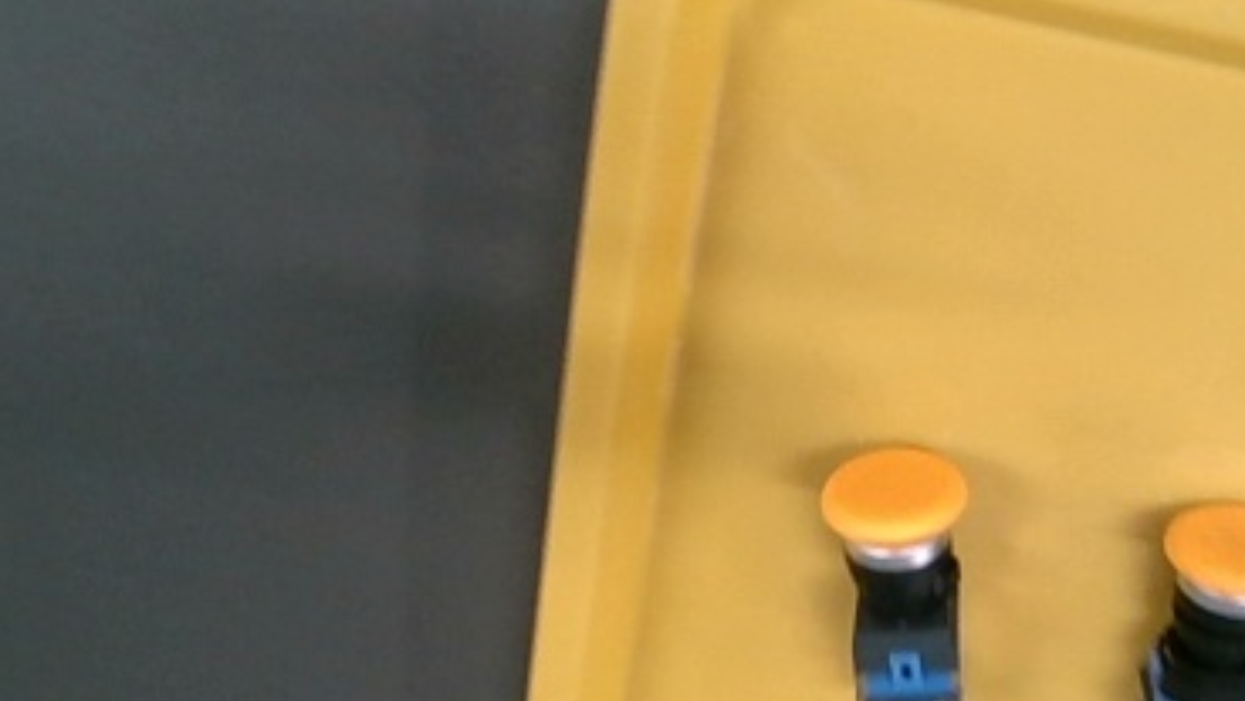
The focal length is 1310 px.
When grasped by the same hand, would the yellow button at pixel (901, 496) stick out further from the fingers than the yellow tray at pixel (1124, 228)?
no

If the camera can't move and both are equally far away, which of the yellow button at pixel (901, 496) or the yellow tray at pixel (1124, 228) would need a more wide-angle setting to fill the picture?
the yellow tray

